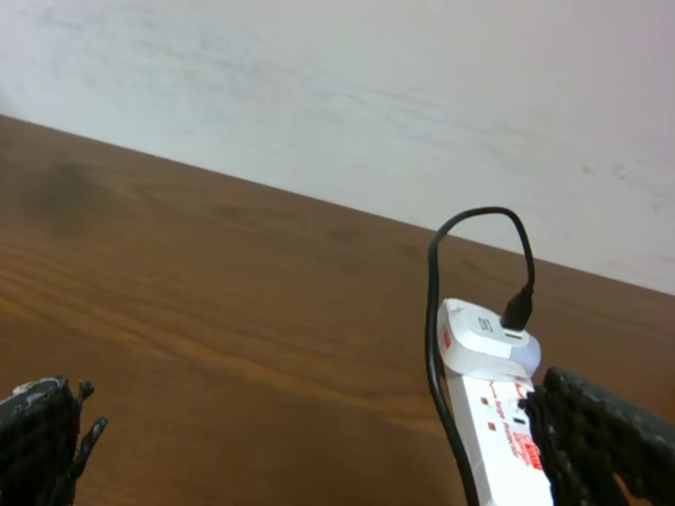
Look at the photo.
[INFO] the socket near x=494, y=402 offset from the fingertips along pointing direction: 0.175 m
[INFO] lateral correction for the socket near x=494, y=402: 0.137 m right
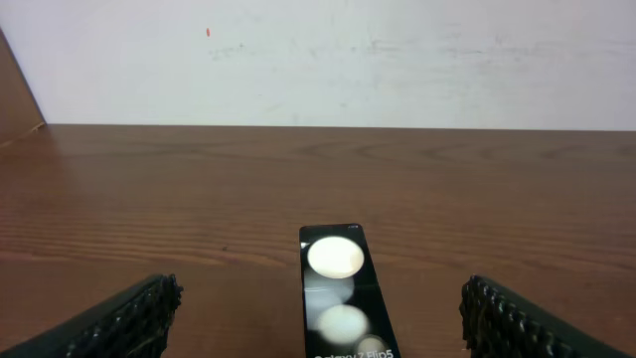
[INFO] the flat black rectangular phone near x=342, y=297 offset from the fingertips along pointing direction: 0.137 m
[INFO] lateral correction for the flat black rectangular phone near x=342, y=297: 0.020 m right
